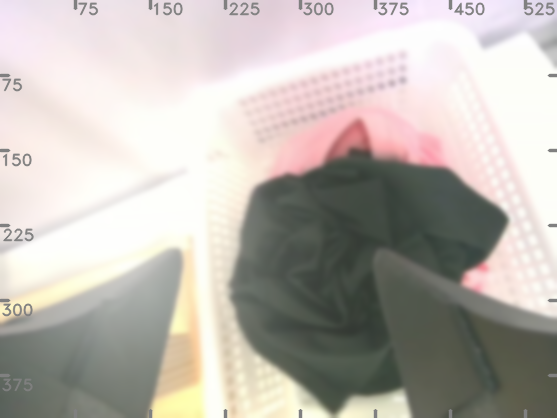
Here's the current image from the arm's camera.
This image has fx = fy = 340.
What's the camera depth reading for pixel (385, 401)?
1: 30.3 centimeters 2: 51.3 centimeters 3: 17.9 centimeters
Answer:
1
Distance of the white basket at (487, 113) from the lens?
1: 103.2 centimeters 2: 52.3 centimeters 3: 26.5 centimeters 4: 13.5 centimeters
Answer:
3
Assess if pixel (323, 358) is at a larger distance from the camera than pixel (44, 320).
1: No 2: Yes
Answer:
2
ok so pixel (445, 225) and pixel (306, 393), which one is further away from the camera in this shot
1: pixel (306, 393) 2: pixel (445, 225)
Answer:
1
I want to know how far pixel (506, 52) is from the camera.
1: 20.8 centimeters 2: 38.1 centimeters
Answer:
2
